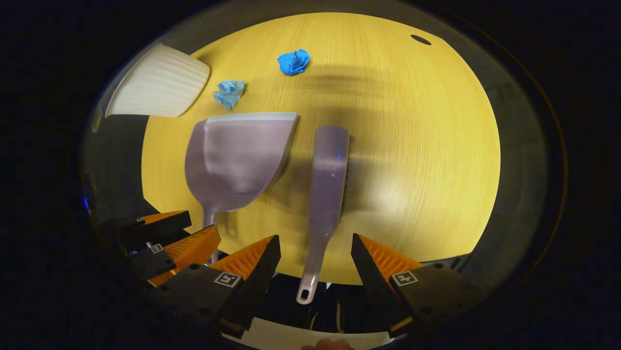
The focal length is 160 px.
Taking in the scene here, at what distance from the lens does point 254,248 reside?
0.120 metres

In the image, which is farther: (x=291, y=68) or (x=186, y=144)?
(x=186, y=144)

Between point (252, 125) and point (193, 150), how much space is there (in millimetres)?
130

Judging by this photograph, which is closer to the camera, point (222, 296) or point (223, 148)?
point (222, 296)

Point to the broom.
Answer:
(327, 186)

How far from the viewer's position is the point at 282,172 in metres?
0.258

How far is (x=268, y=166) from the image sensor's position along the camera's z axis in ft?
0.840

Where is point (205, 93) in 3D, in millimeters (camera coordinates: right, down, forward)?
(-258, -281, 274)

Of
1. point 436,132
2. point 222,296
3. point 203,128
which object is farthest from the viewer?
point 203,128

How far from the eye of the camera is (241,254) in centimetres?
10.8

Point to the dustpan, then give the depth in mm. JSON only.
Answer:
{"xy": [237, 158], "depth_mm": 265}

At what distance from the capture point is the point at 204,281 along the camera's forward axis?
63 millimetres

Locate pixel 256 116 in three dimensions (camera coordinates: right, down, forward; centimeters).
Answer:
(-8.6, -14.5, 24.4)

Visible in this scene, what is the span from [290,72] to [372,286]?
34.4cm

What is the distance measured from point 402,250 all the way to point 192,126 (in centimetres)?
55.4

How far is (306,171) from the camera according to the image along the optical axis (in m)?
0.248

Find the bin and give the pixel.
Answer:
[157,87]

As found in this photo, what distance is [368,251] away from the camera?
0.374 feet

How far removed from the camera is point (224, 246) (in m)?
0.322

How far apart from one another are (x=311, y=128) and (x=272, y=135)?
64 millimetres
